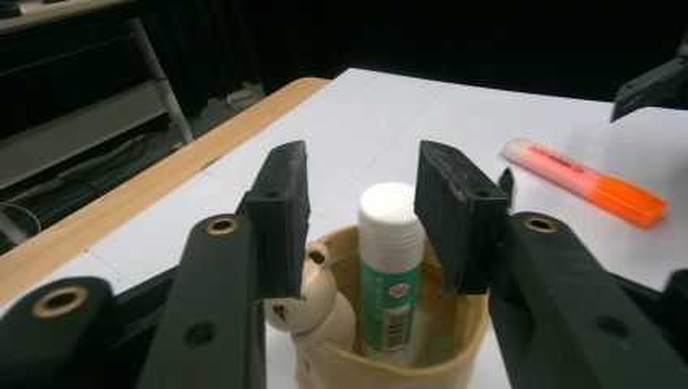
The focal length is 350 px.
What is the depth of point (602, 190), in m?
0.25
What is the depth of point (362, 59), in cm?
124.2
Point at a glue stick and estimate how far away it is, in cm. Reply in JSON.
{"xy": [390, 227], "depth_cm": 12.2}
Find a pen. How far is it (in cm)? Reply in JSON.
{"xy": [615, 195], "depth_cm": 24.9}
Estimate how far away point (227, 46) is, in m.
2.10
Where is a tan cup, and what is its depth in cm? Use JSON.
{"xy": [451, 316], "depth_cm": 17.8}
